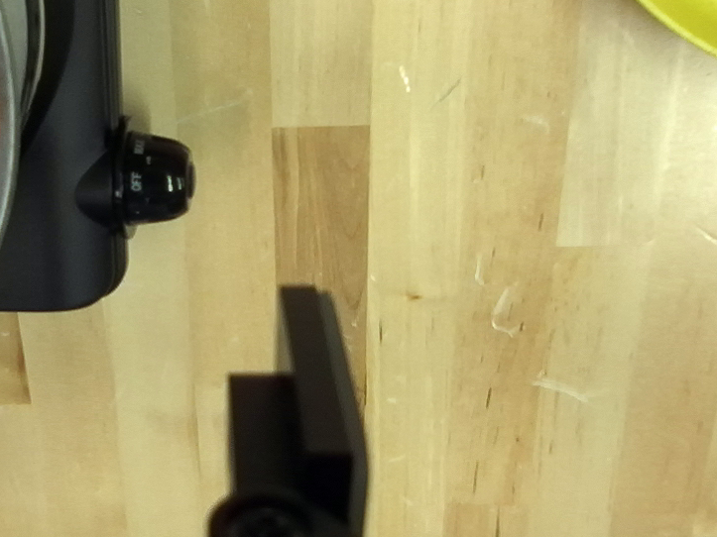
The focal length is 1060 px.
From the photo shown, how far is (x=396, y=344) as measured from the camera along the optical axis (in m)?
0.428

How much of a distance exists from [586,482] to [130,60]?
258 millimetres

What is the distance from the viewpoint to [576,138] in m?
0.397

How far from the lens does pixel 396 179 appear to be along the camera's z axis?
399mm

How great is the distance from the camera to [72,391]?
429mm

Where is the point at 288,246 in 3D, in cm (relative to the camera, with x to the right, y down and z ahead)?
(-2.8, -0.9, 40.8)

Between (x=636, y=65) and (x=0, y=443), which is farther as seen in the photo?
(x=0, y=443)

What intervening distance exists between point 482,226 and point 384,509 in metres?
0.137

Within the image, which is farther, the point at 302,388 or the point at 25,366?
the point at 25,366

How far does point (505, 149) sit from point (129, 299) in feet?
0.506

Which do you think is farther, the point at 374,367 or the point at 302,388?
the point at 374,367

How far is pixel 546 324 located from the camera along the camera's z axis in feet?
1.405

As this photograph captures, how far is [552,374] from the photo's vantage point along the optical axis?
438mm

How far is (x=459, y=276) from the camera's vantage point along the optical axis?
418 millimetres

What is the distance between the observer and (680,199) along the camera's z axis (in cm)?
41.0

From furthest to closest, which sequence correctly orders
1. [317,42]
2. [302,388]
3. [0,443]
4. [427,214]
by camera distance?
[0,443], [427,214], [317,42], [302,388]

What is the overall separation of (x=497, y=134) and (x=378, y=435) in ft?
0.444

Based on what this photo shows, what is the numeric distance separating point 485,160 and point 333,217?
59mm

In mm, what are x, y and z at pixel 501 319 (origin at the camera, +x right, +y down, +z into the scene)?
(55, 21, 427)

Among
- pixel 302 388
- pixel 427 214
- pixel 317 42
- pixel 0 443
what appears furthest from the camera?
pixel 0 443

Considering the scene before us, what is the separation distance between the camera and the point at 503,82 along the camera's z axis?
1.269 feet

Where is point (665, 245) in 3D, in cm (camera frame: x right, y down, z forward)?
(11.3, -0.8, 41.7)

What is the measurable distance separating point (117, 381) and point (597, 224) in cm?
19.8
